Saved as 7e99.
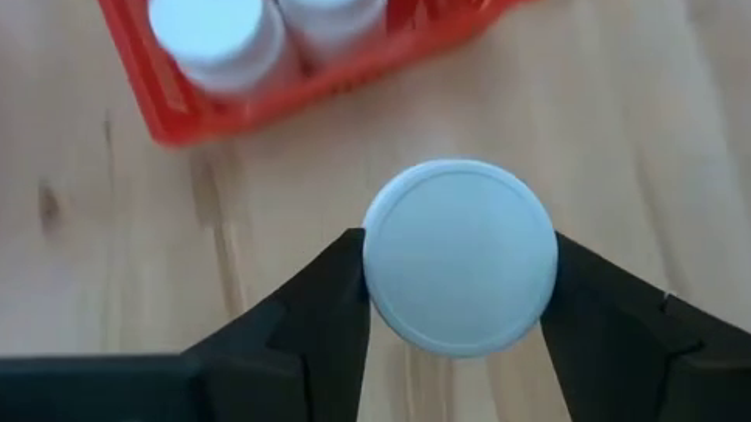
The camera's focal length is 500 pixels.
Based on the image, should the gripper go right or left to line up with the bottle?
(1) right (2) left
(2)
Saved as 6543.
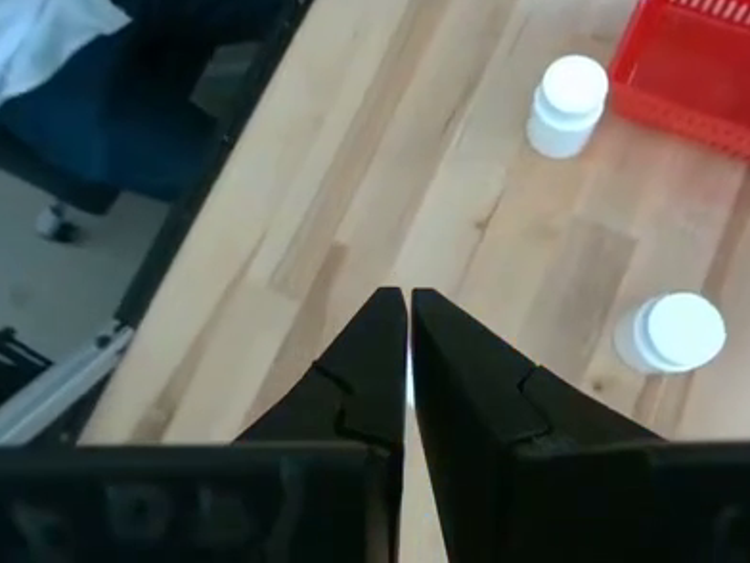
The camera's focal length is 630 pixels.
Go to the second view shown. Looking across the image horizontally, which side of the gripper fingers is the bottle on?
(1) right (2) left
(1)
